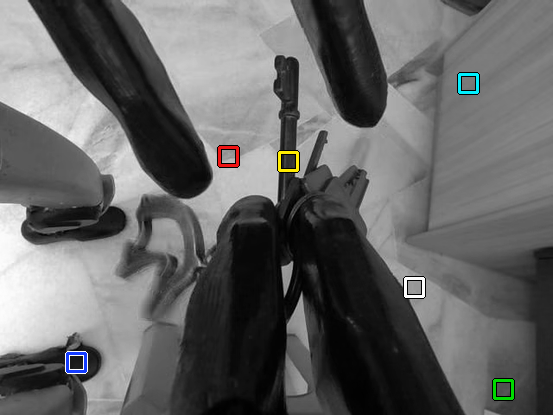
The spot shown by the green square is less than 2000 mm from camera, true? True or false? true
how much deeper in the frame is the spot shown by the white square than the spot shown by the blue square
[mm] 244 mm
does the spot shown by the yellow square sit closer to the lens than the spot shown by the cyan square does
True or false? true
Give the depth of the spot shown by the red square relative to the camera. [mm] 835 mm
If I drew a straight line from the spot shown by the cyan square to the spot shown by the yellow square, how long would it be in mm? 903 mm
